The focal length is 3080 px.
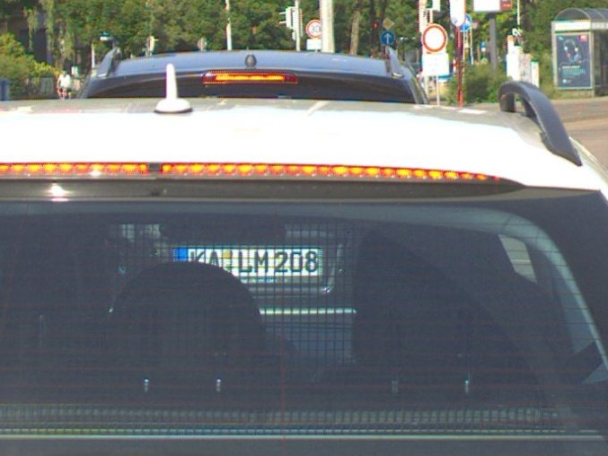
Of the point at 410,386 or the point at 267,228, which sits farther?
the point at 267,228

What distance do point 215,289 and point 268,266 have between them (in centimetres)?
7

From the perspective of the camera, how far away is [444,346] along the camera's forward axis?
356 centimetres

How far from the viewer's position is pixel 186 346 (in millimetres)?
3520

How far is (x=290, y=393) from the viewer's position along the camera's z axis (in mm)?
3343

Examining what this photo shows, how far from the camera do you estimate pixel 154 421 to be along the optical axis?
342cm

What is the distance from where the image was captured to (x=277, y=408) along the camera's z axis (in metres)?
3.46

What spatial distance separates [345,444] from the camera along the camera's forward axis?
11.1 ft

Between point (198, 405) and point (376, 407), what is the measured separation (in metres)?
0.21

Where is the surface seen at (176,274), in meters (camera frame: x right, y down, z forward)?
(-0.15, 0.05, 3.61)

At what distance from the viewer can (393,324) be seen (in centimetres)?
361

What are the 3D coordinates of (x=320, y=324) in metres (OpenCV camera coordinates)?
(0.02, 0.11, 3.61)

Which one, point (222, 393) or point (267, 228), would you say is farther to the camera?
point (267, 228)

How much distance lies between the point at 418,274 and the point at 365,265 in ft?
0.35

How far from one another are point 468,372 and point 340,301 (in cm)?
18

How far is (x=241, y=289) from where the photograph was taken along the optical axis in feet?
12.0

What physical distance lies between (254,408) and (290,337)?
26 centimetres

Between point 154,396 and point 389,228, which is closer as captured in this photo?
point 154,396

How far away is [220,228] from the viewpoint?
144 inches

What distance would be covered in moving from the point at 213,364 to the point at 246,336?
32 centimetres

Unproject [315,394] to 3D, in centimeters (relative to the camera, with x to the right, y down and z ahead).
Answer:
(1, 18, 334)
